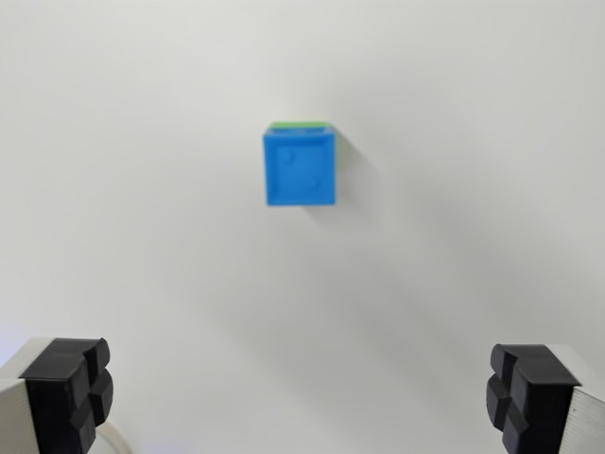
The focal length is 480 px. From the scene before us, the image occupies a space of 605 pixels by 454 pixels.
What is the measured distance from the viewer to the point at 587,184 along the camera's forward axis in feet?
1.548

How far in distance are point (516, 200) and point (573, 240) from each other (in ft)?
0.245

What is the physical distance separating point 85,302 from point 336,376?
0.909 feet

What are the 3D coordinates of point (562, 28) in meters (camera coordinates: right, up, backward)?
(0.227, 0.179, -0.433)

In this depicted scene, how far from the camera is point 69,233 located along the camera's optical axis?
1.574 ft

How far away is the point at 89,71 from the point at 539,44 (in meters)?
0.408

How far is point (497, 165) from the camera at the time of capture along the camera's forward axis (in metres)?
0.466

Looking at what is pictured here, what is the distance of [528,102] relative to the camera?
450mm

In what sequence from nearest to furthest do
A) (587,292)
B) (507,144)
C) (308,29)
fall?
(308,29) < (507,144) < (587,292)

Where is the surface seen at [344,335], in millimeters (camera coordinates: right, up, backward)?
(37, -115, -514)

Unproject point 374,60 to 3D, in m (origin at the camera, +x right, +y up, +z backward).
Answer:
(0.059, 0.154, -0.439)

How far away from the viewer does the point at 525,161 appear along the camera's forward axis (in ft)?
1.525

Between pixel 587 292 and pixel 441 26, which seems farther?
pixel 587 292

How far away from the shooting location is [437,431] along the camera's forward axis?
550mm

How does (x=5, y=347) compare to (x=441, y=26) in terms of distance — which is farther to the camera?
(x=5, y=347)

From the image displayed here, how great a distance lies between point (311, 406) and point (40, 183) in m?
0.364

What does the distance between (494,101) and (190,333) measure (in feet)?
1.257

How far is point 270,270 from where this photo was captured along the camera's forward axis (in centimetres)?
49.3

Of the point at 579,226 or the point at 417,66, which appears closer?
the point at 417,66

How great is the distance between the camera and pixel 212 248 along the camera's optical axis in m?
0.486

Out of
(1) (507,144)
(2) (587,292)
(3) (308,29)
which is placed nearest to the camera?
(3) (308,29)

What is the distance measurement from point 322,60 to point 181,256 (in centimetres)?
23.7

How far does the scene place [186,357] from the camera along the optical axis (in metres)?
0.519
